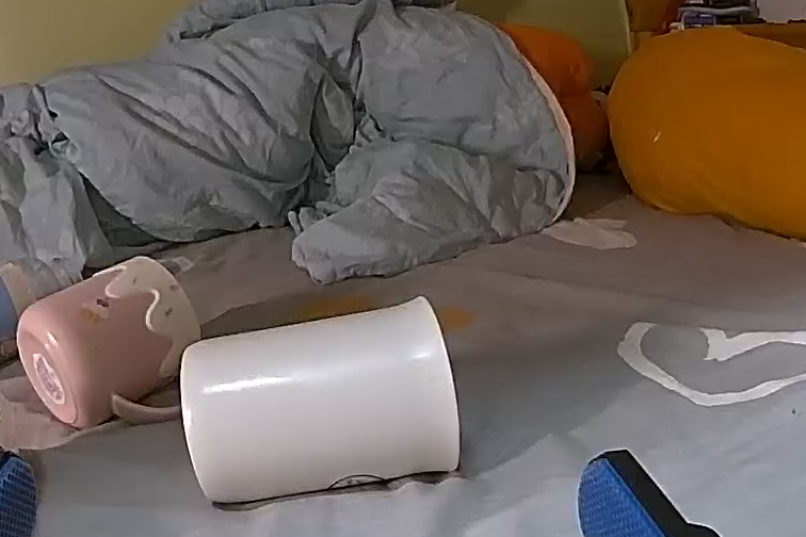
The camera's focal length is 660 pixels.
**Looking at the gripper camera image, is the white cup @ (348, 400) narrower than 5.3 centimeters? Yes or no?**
no

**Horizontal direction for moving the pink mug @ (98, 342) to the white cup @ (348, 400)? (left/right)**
right

